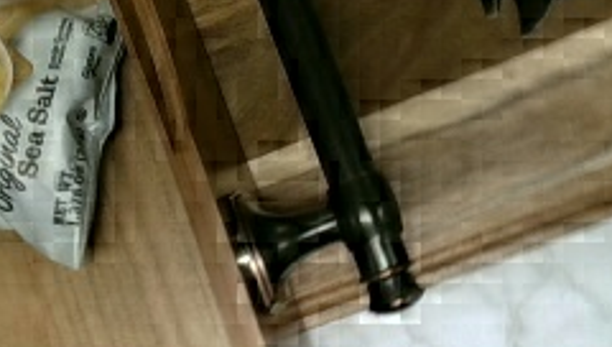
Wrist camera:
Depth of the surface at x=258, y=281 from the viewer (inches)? 12.1 inches or so.
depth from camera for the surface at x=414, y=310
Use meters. That's 0.396 meters.
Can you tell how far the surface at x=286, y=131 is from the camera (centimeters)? It's roughly 39.8 centimeters from the lens.
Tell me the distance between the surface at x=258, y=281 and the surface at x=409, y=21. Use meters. Best guess: 0.165 meters.
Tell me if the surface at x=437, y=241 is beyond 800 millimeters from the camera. no
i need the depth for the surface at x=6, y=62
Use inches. Depth: 14.2 inches.
